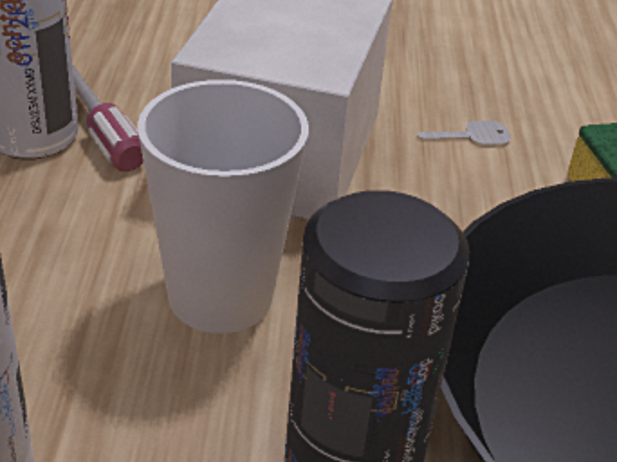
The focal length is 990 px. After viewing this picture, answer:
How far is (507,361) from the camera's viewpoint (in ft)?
1.498

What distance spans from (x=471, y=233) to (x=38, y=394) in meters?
0.208

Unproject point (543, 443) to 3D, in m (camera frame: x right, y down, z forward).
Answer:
(0.098, 0.088, 0.422)

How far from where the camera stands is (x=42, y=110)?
534mm

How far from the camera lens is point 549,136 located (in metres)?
0.609

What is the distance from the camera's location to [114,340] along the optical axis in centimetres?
45.4

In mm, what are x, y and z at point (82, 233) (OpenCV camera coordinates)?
(-118, 1, 510)

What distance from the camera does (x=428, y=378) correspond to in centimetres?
33.0

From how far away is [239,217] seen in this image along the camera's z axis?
409 millimetres

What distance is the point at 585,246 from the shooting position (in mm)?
502

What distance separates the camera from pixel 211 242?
16.46 inches

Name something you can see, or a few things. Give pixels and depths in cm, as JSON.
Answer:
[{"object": "screwdriver", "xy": [110, 129], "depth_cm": 54.7}, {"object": "can", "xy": [18, 26], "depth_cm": 49.8}]
